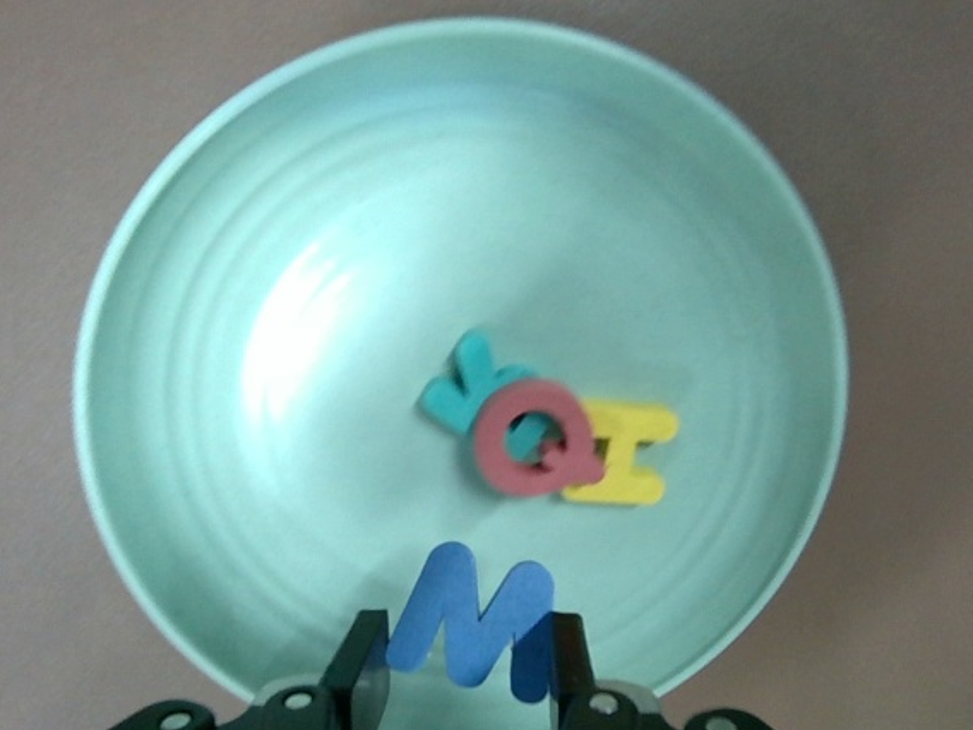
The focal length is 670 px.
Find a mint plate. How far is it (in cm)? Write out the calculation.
Position in the image: (179, 257)
Endpoints: (75, 365), (846, 352)
Size in pixels = sqrt((846 - 75)**2 + (365 - 352)**2) = 771 px
Physical size ~ 19.2 cm
Distance = focal length * physical size / size in pixels = 670 * 19.2 / 771 = 16.7 cm
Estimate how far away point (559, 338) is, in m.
0.19
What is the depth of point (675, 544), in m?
0.22
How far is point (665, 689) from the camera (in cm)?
20.6
